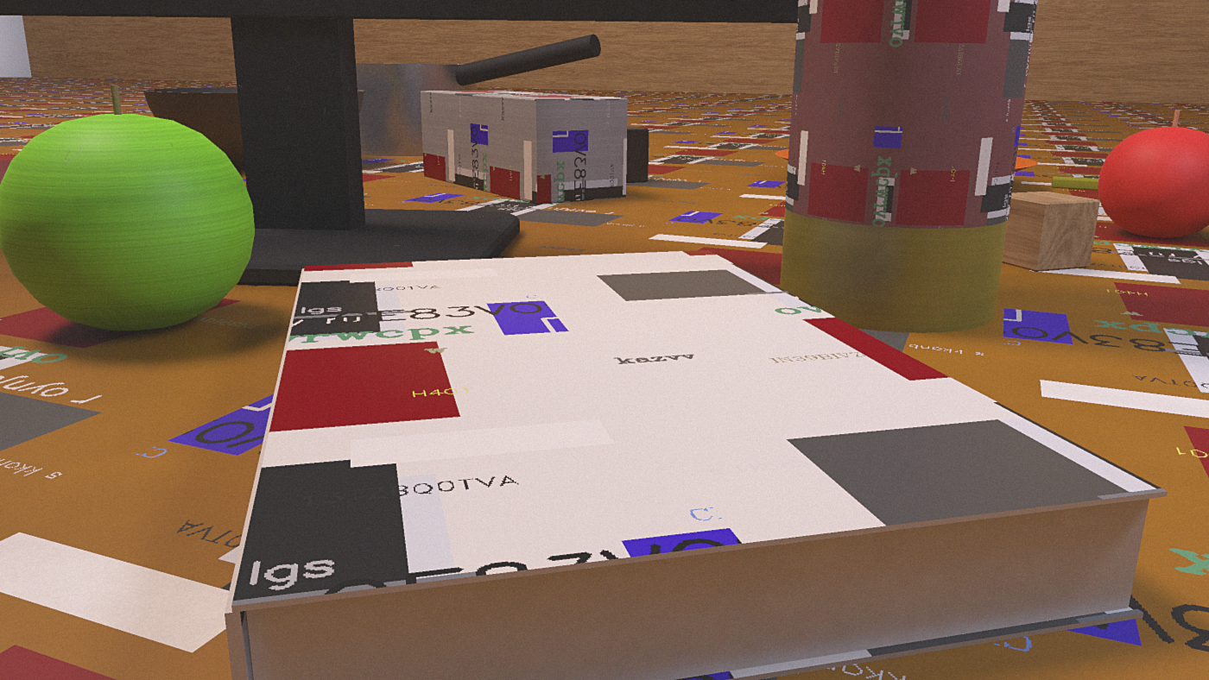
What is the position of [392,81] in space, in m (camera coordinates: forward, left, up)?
(0.977, 0.221, 0.270)

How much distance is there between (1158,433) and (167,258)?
0.310 metres

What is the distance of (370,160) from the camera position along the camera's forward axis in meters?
0.951

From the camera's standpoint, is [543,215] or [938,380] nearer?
[938,380]

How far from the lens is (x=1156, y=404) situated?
282 millimetres

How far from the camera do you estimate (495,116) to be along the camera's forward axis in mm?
700

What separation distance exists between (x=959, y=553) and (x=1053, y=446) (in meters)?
0.040

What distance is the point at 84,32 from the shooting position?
471.1 cm

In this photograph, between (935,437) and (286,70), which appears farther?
(286,70)

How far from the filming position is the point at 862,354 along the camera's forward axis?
24.2 cm

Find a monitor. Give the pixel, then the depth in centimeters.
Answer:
(322,118), 48.3 centimeters

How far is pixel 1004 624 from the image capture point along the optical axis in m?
0.166

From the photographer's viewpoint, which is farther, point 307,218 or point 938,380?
point 307,218

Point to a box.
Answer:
(527, 143)

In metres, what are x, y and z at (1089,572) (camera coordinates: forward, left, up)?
(0.168, -0.087, -0.042)

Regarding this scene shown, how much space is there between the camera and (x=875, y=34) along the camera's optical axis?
332mm

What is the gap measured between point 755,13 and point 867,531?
0.353 meters

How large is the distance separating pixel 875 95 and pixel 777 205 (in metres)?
0.342

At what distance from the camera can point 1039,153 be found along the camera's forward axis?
113.4cm
